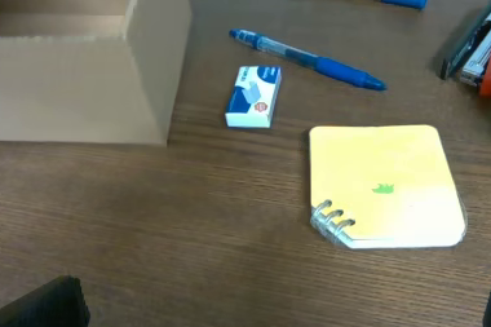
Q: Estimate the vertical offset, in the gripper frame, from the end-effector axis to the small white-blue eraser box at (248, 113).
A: 0.028 m down
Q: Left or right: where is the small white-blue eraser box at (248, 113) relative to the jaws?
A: left
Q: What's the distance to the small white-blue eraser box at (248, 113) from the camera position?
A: 0.285 m
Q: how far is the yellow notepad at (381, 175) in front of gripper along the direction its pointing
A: 0.144 m
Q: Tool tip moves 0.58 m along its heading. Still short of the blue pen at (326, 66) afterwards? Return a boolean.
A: false
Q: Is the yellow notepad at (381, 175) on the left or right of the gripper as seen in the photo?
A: right
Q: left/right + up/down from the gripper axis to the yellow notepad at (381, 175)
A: 0.054 m right and 0.047 m down
